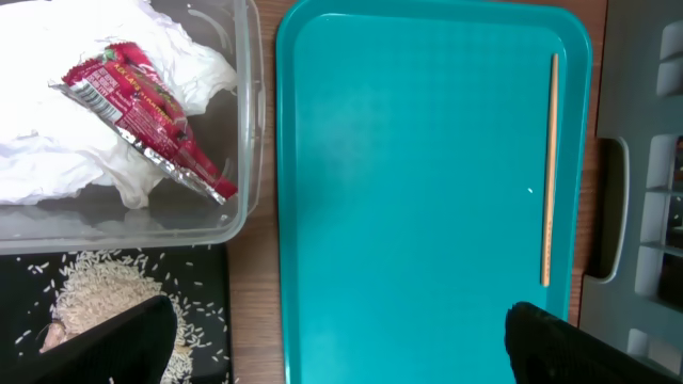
the napkin near column 63, row 149 along-axis distance ahead of gripper: 171 millimeters.
